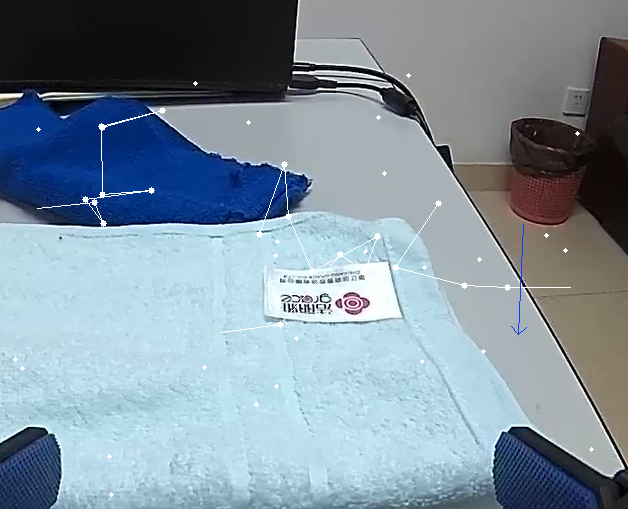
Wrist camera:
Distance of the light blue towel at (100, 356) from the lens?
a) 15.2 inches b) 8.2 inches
b
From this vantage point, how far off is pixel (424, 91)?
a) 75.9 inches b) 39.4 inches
a
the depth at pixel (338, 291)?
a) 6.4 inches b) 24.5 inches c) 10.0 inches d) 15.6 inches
c
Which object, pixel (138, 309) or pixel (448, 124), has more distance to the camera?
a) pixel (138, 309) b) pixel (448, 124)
b
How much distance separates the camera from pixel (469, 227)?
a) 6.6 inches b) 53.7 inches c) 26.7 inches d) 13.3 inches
d
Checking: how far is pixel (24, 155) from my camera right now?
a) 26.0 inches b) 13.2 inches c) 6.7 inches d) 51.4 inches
b
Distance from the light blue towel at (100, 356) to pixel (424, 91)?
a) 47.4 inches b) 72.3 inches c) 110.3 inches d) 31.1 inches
b
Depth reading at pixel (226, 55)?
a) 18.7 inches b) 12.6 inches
a
